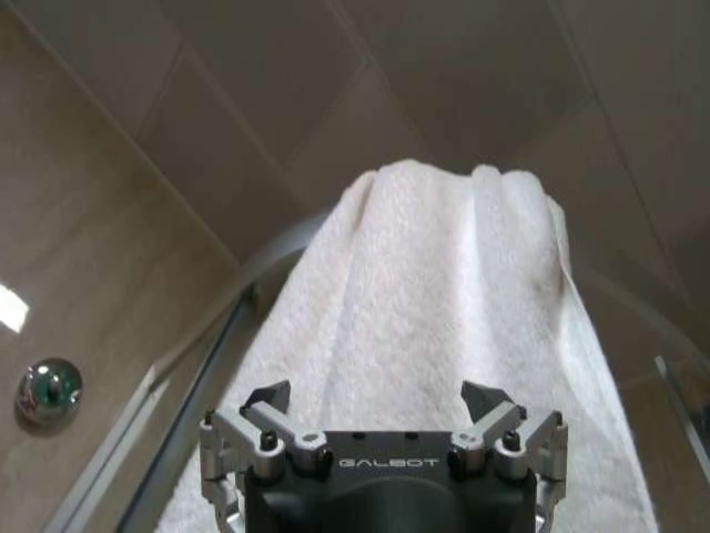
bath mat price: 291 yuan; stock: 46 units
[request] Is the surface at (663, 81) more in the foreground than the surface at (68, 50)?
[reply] yep
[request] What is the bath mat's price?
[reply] 291 yuan
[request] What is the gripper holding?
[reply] Nothing, its jaws are open
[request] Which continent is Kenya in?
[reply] Kenya is in Africa.
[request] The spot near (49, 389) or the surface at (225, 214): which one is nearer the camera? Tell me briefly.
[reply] The spot near (49, 389).
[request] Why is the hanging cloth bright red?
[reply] The hanging cloth isn't red; it is white.
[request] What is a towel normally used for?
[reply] A towel is normally used for drying the body or wet things.
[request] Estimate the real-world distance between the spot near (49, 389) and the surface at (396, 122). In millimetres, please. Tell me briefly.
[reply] 742 mm
